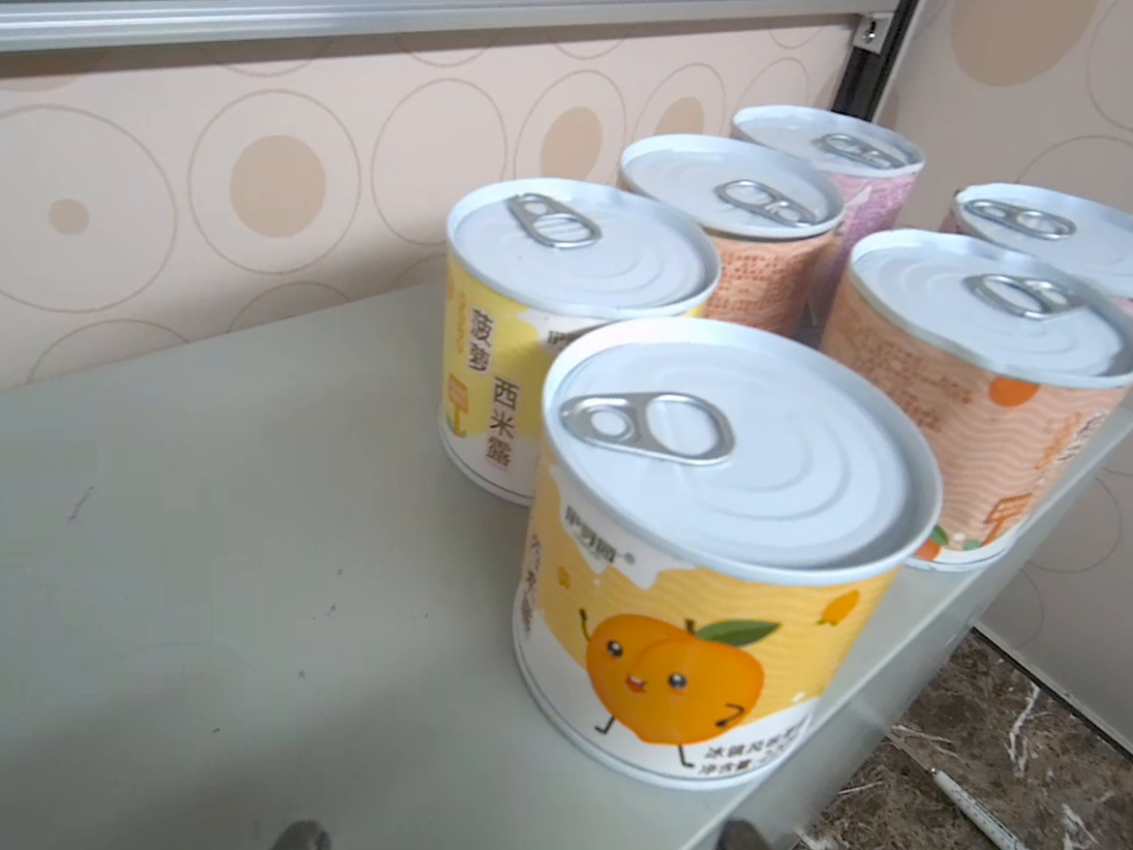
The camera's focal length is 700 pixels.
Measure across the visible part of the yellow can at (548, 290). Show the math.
Real size ~ 8.6 cm
Endpoints: (440, 412), (634, 195)
Apparent size = sqrt((634 - 440)**2 + (412 - 195)**2) = 291 px
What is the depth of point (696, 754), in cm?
13.8
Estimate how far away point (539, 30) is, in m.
0.454
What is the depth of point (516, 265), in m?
0.179
